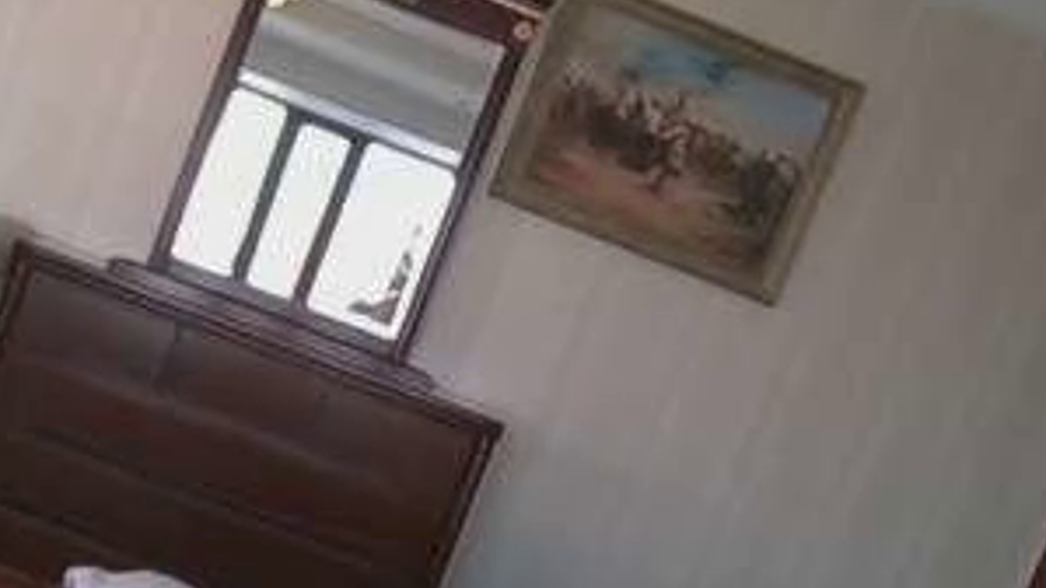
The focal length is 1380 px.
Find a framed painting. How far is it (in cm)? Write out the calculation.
Pixel: (676, 138)
Endpoints: (529, 80), (818, 195)
Span in pixels = √((818 − 529)² + (195 − 80)²) = 311 px
Actual span ≈ 80.8 cm
Depth = focal length × actual span / span in pixels = 1380 × 80.8 / 311 = 358.5 cm
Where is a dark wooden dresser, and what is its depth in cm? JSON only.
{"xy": [141, 428], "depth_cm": 311.2}
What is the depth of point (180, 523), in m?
3.14
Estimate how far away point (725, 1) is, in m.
3.51
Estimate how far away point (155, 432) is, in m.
3.11
